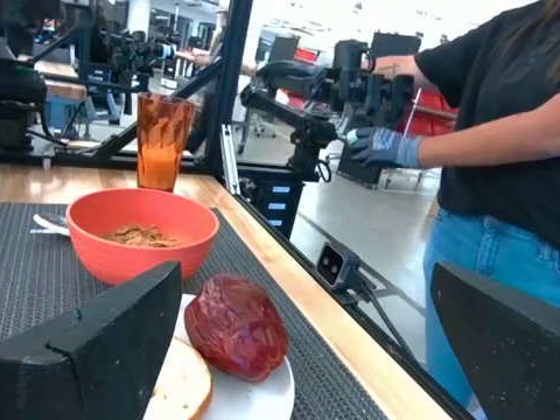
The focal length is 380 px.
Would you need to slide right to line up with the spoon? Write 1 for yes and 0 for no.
0
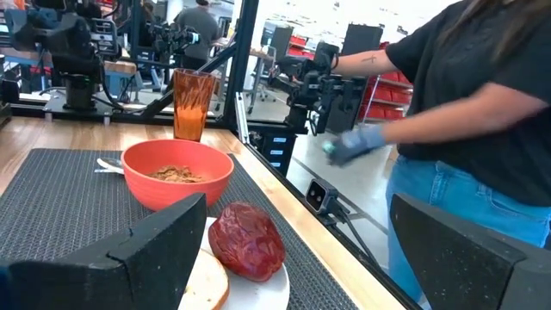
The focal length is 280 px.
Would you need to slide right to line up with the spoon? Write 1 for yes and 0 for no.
0
